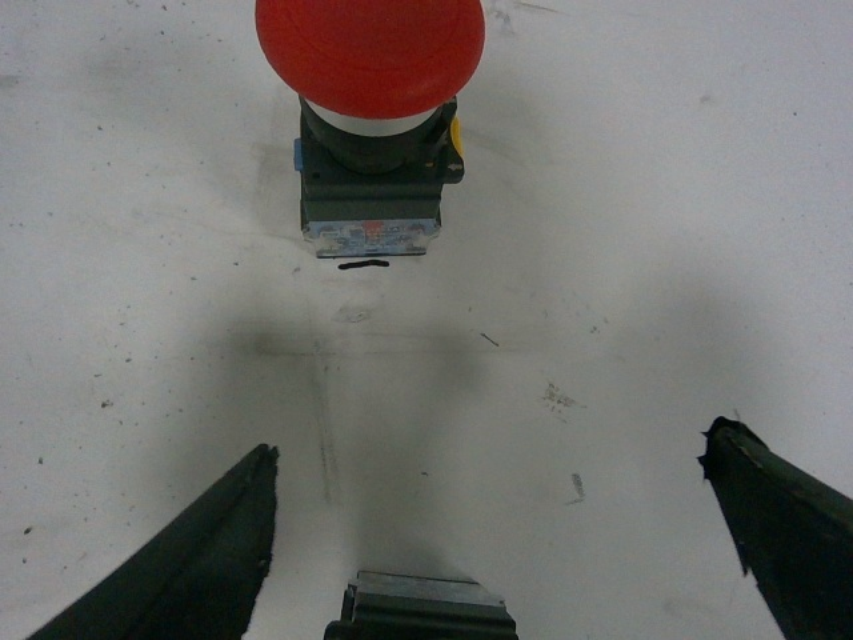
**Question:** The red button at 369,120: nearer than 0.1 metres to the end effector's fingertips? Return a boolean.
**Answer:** True

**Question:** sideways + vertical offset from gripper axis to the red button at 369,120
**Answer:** 0.018 metres left and 0.054 metres up

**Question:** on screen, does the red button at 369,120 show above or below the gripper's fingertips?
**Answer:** Above

